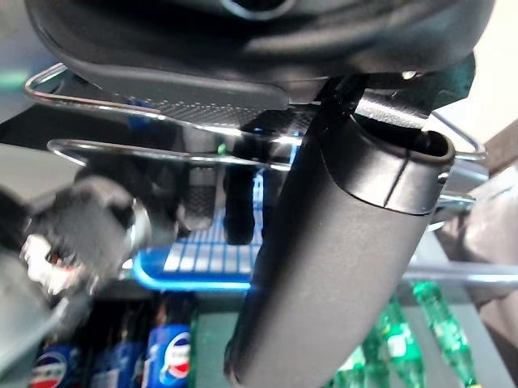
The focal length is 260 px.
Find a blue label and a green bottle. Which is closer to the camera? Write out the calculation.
Blue label: at (166, 365), depth ~ 35.0 cm
Green bottle: at (394, 331), depth ~ 50.2 cm
Comparison: 35.0 < 50.2
Closer: blue label
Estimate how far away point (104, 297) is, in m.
0.45
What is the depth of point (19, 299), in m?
0.11
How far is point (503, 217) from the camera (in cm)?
106.6
